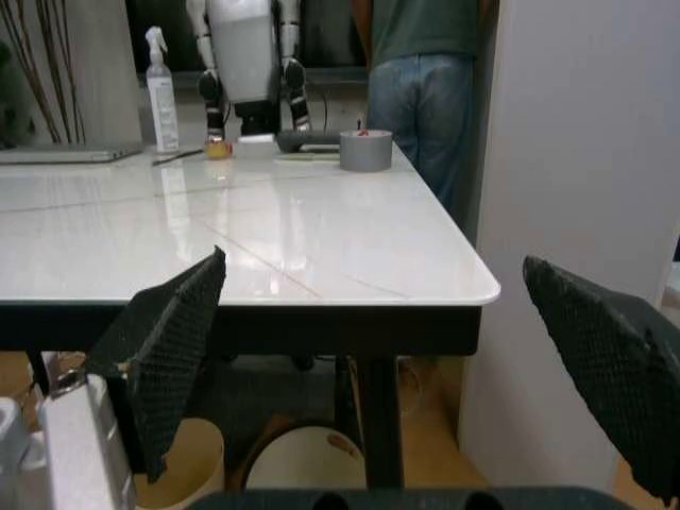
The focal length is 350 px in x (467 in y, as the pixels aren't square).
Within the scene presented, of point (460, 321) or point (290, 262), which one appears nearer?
point (460, 321)

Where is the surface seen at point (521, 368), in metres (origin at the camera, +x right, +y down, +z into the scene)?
(0.485, 0.216, 0.903)

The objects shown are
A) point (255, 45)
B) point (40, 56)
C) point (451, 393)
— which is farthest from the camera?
point (40, 56)

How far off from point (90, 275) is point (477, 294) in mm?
342

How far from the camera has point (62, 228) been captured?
16.78 inches

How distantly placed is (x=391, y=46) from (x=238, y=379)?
1075mm

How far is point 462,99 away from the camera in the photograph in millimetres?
1187

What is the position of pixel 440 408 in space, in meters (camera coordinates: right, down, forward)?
(0.401, 0.437, 1.338)

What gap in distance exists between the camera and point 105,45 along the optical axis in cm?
251.1

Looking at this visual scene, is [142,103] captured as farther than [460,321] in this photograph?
Yes

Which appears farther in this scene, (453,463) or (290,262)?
(453,463)

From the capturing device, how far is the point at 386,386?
37.1 cm

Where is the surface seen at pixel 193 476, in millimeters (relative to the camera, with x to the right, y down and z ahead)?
(-410, 466, 977)

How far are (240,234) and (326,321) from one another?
6.47 inches

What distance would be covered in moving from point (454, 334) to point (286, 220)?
0.233 m

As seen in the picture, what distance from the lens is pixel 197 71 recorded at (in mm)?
2398

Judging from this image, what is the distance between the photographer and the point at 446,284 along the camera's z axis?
0.932ft

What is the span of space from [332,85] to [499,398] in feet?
6.668

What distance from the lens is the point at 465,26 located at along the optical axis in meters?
1.141

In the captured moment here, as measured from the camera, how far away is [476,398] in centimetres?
106.3

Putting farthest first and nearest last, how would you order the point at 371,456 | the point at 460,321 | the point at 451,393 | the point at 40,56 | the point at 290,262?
the point at 40,56 → the point at 451,393 → the point at 371,456 → the point at 290,262 → the point at 460,321

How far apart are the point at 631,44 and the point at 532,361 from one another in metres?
0.549

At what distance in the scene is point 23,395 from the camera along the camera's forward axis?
4.670ft
